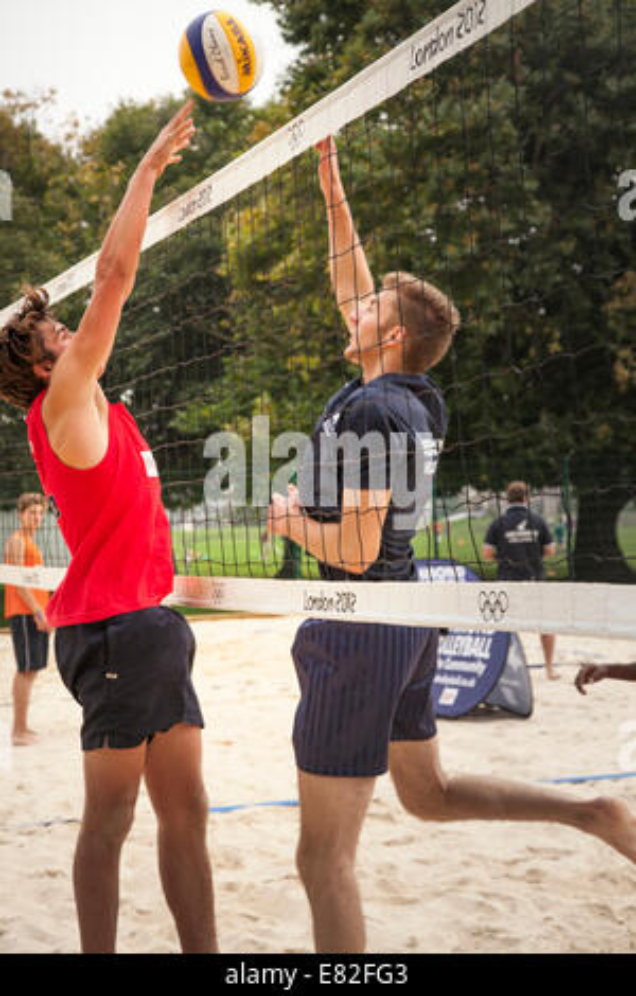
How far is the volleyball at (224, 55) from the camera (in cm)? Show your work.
Endpoints: (219, 9), (219, 102)
Actual span: about 32.7 cm
Apparent span = 102 - 9 = 93 px
Focal length: about 970 px
Distance from the camera = focal length * actual span / apparent span = 970 * 32.7 / 93 = 341.1 cm
